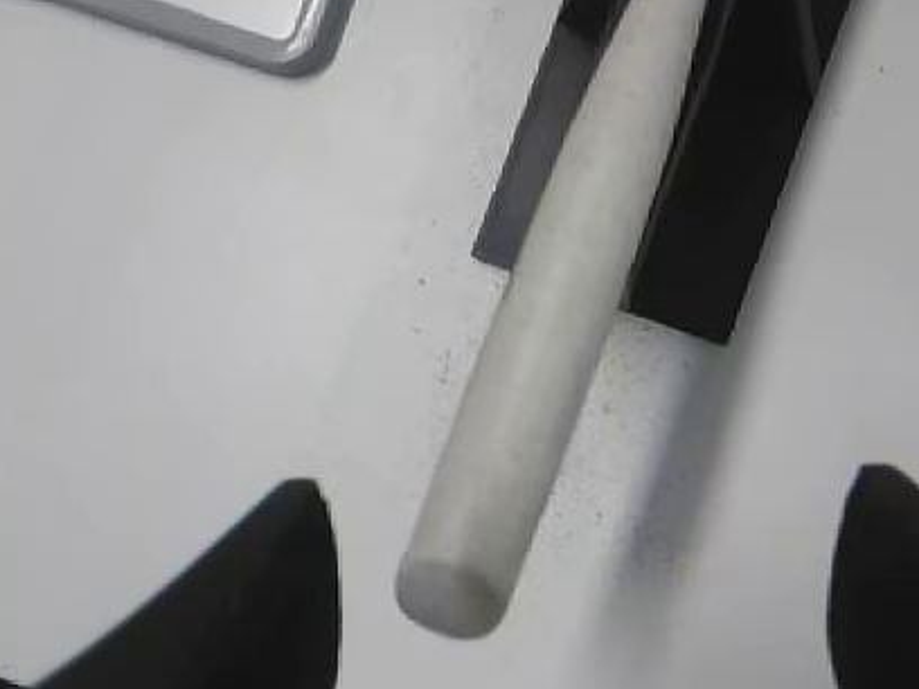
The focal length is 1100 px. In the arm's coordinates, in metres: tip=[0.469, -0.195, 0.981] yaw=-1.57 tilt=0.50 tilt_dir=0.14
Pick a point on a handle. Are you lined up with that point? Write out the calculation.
Handle: pixel (541, 350)
Going straight down, the gripper lands at: (625, 465)
Gap right in the image ≈ -0.010 m
Gap up in the image ≈ 0.026 m
Image right, in the arm's axes = (cos(yaw), sin(yaw)) = (cos(-1.57), sin(-1.57)) = (0.001, -1.000)
Image up, in the arm's axes = (-sin(yaw), cos(yaw)) = (1.000, 0.001)
Move = gap right * image right + gap up * image up = -0.010 * (0.001, -1.000) + 0.026 * (1.000, 0.001) = (0.026, 0.010) m
New position = tip + move = (0.469, -0.195) + (0.026, 0.010) = (0.495, -0.185) m
Length of the move = sqrt(0.026^2 + 0.010^2) = 0.028 m
Lined up (within 0.02 m)? 0.028 >= 0.02, so no
